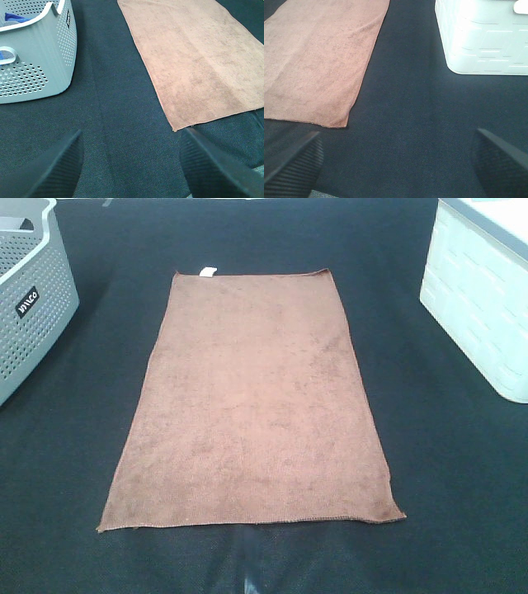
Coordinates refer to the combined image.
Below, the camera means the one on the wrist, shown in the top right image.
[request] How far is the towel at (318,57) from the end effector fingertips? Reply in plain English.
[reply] I'd put it at 44.3 cm.
